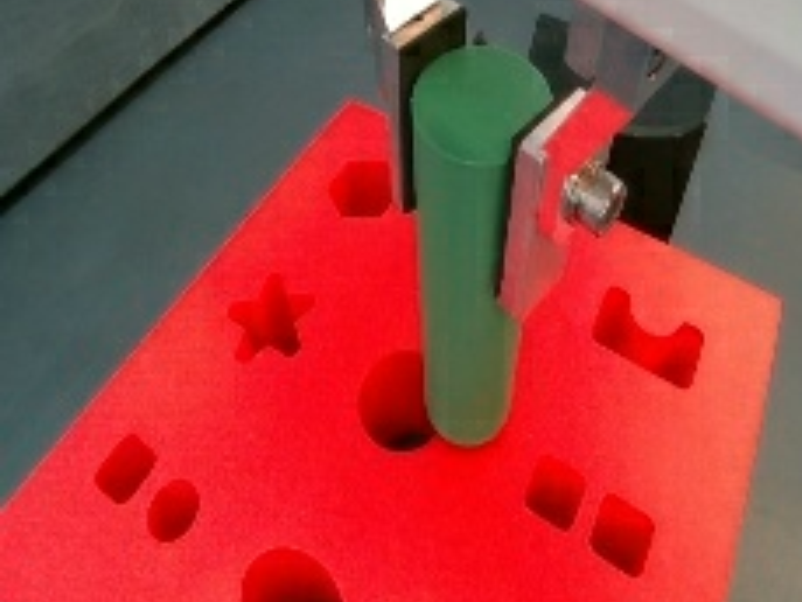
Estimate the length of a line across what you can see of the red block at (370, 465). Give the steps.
Physical size ~ 24.0 cm
Opposite edges: (85, 409), (735, 537)
Size in pixels = sqrt((735 - 85)**2 + (537 - 409)**2) = 662 px
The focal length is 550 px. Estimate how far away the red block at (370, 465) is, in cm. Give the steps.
Distance = focal length * physical size / size in pixels = 550 * 24.0 / 662 = 19.9 cm
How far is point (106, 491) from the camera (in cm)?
20.2
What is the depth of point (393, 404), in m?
0.237
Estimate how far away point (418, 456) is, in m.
0.199
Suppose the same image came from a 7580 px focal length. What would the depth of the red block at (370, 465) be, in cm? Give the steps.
Distance = focal length * physical size / size in pixels = 7580 * 24.0 / 662 = 274.8 cm
